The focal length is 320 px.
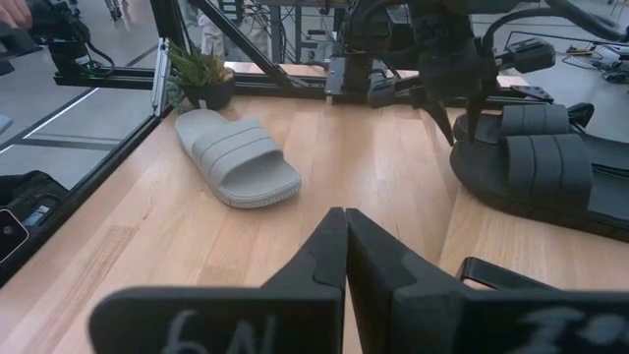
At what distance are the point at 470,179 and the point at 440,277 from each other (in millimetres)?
329

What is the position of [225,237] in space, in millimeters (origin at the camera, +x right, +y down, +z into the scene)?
(-101, 69, 364)

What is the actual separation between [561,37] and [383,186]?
4821 mm

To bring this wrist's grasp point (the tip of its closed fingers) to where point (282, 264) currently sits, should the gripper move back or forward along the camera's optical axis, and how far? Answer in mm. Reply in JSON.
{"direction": "forward", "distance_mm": 227}

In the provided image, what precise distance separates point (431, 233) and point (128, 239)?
34.9 centimetres

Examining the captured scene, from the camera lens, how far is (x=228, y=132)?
1.407 ft

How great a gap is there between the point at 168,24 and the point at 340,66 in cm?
34.5

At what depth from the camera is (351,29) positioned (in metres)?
0.541

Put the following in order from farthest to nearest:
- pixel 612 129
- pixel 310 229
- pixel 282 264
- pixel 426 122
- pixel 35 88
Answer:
pixel 35 88
pixel 612 129
pixel 426 122
pixel 310 229
pixel 282 264

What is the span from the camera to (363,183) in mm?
443

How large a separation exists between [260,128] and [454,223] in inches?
10.82

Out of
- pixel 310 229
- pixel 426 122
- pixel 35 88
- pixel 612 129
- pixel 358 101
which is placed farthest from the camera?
pixel 35 88

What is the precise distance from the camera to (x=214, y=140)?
1.377ft

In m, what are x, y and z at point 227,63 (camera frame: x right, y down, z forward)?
(-0.195, -0.257, 0.717)

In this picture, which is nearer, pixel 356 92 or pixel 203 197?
pixel 203 197

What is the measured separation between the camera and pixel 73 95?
259.7 centimetres

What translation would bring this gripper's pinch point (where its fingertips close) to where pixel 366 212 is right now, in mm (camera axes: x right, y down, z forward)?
(54, 26, 289)

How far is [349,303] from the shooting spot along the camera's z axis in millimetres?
304

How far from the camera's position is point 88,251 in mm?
346

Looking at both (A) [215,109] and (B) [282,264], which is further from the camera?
(A) [215,109]

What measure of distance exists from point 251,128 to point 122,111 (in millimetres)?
2416

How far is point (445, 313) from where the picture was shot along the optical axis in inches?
1.65

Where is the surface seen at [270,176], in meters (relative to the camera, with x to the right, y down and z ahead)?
(-0.055, -0.001, 0.409)

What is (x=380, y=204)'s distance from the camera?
41.1 cm

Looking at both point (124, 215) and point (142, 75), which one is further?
point (142, 75)

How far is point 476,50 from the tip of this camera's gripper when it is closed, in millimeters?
273

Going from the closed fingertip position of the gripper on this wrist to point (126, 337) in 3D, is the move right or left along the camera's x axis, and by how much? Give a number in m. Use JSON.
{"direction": "left", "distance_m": 0.031}
